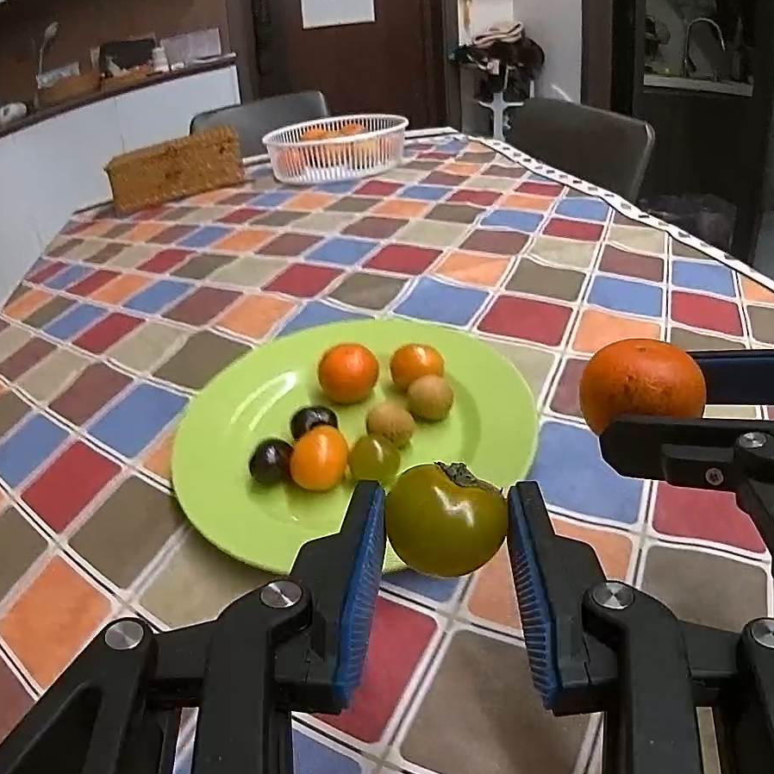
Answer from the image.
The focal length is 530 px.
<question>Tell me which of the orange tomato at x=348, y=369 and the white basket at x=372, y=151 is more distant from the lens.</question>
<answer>white basket</answer>
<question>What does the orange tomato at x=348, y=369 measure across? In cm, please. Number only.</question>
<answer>3.9</answer>
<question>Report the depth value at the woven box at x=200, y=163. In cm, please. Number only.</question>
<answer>82.9</answer>
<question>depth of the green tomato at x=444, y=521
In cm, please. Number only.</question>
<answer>11.2</answer>
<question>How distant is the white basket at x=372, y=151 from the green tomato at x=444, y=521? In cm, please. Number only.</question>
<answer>84.6</answer>
